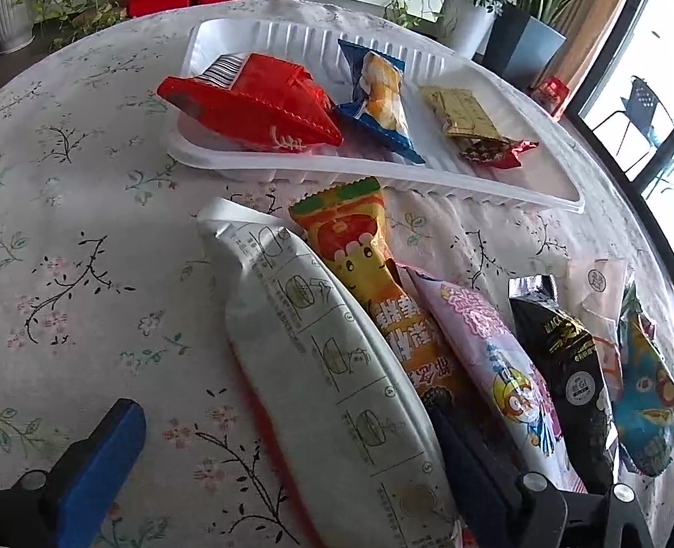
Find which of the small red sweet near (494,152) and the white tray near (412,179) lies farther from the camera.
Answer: the small red sweet
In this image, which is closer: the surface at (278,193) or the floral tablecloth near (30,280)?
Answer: the floral tablecloth near (30,280)
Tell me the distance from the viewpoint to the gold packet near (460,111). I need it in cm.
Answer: 25.1cm
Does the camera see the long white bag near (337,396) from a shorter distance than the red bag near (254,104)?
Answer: yep
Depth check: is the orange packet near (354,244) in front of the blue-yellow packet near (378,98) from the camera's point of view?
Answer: yep
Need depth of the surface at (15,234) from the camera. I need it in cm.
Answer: 12.2cm
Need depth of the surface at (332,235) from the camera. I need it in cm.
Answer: 14.0cm
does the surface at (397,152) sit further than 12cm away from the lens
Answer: yep
